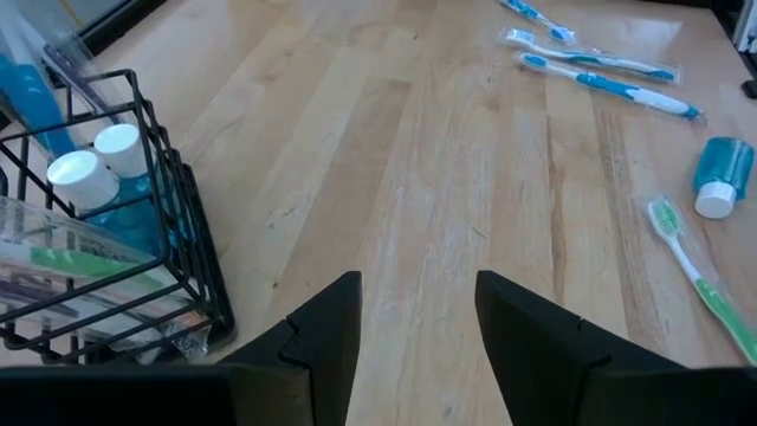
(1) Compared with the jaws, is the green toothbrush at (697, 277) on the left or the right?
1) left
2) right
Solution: 2
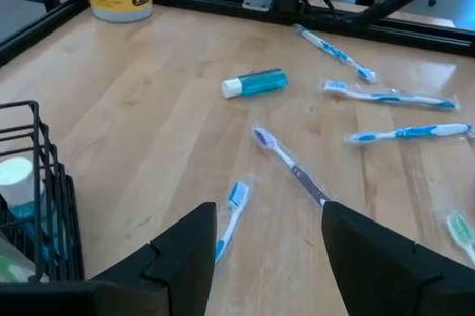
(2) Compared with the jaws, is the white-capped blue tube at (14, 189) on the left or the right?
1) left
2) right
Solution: 1
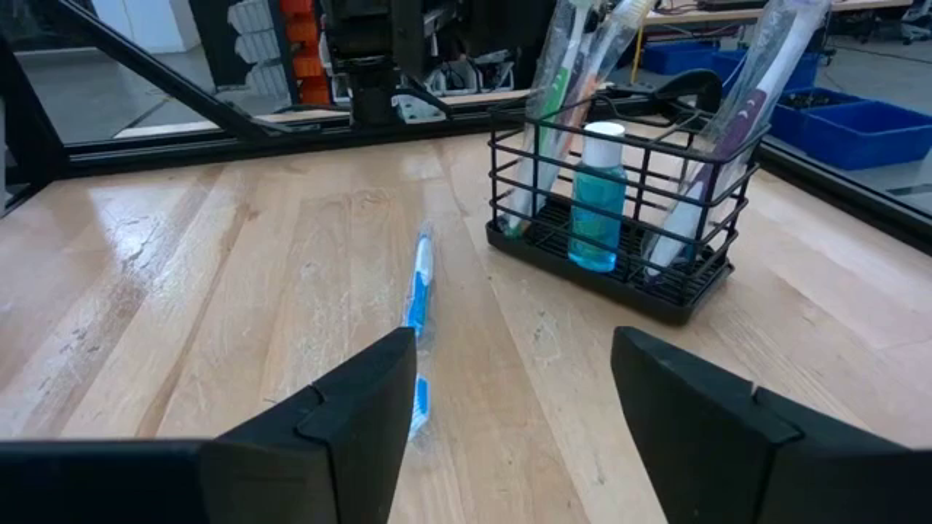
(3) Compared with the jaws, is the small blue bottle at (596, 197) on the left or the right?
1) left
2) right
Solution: 2
